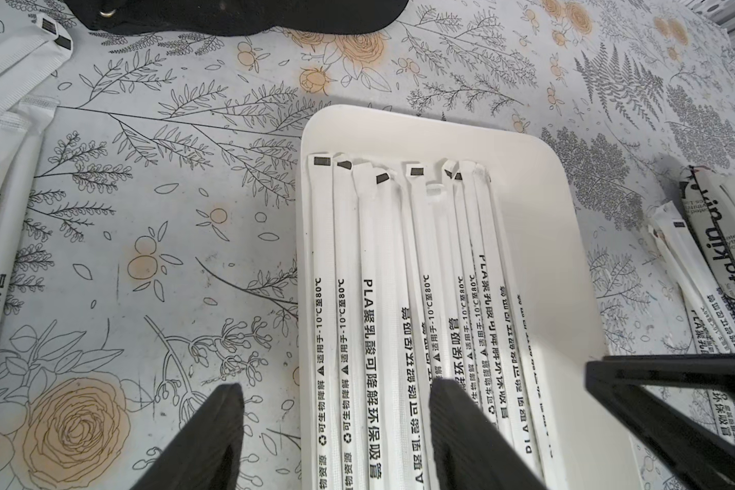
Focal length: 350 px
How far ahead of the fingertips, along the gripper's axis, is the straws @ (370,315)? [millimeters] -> 80 mm
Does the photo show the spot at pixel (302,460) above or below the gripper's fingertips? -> below
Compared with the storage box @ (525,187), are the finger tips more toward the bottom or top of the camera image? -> bottom
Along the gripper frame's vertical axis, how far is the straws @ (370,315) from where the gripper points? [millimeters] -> down 51 mm
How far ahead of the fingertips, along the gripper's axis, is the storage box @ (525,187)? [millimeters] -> 160 mm
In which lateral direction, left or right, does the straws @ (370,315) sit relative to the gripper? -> right
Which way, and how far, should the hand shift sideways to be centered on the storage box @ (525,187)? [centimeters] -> right 13.9 cm
